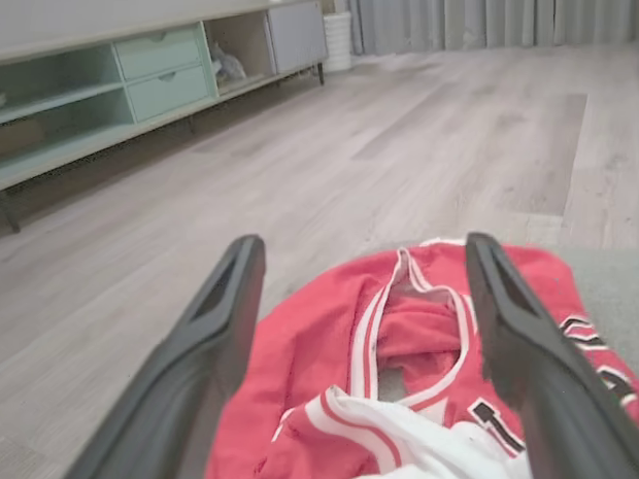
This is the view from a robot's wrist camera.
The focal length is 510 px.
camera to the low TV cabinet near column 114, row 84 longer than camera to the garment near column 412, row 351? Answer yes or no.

Yes

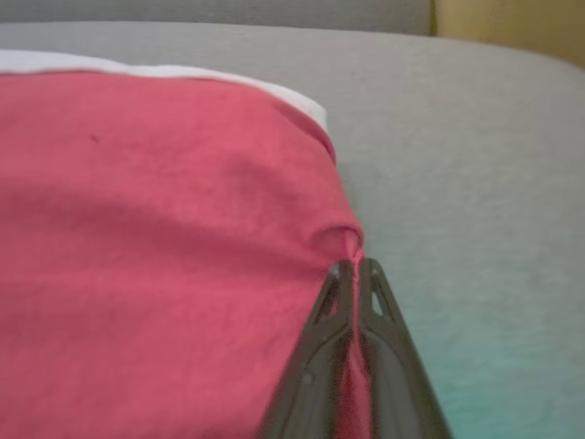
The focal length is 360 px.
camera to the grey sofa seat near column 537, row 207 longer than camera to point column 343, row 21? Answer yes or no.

No

